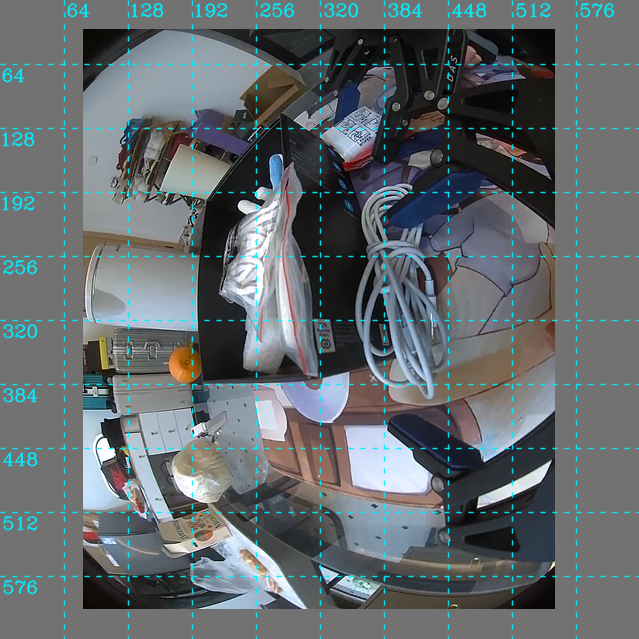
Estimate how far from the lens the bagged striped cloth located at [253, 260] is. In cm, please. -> Around 10.0 centimeters.
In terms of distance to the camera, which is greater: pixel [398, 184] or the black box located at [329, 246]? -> Pixel [398, 184].
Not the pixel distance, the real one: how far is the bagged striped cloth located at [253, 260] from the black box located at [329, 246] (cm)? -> Around 3.7 centimeters.
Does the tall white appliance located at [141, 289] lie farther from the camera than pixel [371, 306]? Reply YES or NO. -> YES.
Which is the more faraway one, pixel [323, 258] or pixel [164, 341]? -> Pixel [164, 341].
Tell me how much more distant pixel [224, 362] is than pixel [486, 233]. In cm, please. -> Around 6.3 centimeters.
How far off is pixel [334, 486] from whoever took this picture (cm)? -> Around 15.0 centimeters.
